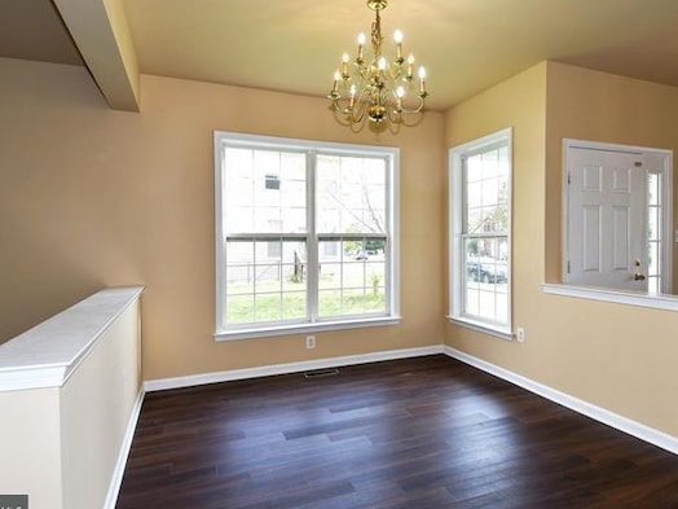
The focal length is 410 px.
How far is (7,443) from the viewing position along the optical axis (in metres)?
1.23

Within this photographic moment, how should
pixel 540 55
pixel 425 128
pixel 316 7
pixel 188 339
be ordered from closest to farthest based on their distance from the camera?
pixel 316 7 < pixel 540 55 < pixel 188 339 < pixel 425 128

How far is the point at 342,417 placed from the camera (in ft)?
9.95

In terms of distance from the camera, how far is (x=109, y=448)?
82.4 inches

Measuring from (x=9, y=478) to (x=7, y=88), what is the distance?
3183mm

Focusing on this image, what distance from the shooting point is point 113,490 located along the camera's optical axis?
2.13 metres

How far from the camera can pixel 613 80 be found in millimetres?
3499

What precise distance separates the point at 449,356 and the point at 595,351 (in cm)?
173

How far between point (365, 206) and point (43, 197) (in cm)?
281

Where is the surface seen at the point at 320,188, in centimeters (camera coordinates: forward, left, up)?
(415, 19, 67)

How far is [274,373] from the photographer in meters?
3.97

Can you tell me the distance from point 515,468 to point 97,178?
3.66 meters

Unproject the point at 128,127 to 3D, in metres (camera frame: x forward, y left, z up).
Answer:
(3.48, 1.75, 1.06)

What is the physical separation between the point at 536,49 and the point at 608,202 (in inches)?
57.6

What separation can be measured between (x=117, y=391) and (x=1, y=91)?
8.46 ft

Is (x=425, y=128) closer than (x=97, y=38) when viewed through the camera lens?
No

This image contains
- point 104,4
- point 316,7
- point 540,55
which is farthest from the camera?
point 540,55

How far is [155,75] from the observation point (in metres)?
3.53

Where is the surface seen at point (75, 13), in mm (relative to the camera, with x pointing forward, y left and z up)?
(1954, 1229, 1126)

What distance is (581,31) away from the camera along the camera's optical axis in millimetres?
2779

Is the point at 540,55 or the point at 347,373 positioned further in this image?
the point at 347,373

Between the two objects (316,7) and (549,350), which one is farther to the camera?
(549,350)

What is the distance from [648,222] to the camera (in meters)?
3.73
